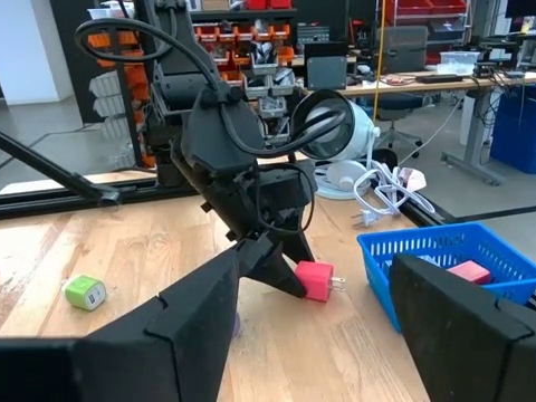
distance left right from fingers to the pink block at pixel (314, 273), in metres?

0.030 right

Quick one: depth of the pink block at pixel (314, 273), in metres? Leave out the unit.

0.395

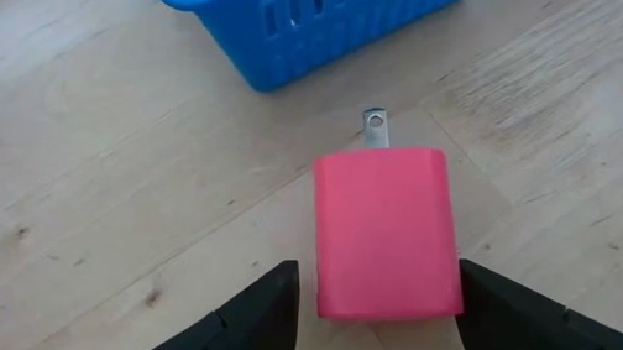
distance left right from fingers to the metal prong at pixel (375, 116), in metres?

0.003 right

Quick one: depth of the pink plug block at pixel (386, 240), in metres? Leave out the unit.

0.087

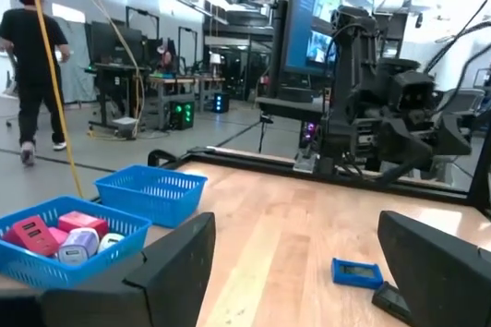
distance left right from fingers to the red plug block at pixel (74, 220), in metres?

0.252 left

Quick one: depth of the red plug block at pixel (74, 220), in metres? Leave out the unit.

0.367

